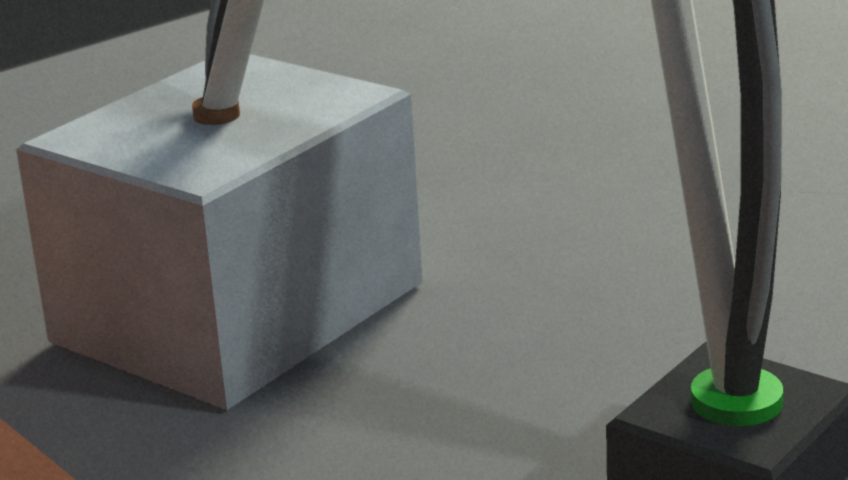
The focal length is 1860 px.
Estimate depth: the spot at pixel (388,285). Answer: About 68.9 cm
For this image, is the spot at pixel (747,13) less than 70 cm away from the camera? Answer: Yes
What's the depth of the spot at pixel (406,424) in this frame? Answer: About 62.0 cm
What's the range from the camera to the spot at pixel (680,158)? Answer: About 55.9 cm
Pick the farther one: the spot at pixel (167,0) or the spot at pixel (210,18). Answer: The spot at pixel (167,0)
Distance of the spot at pixel (388,285) relative to the spot at pixel (406,424)? Answer: About 8.3 cm
